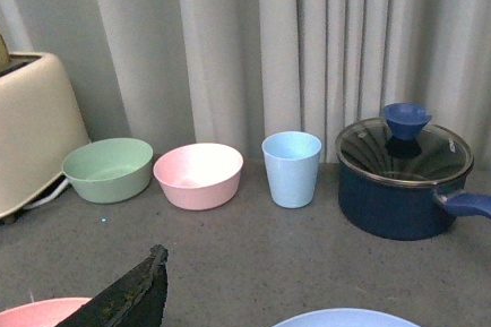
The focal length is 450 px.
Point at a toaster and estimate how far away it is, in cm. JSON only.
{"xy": [16, 122], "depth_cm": 54.4}
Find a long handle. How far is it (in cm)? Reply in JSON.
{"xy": [462, 204], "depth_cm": 47.2}
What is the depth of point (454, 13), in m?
0.58
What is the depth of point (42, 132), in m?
0.59
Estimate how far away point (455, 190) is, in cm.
50.9
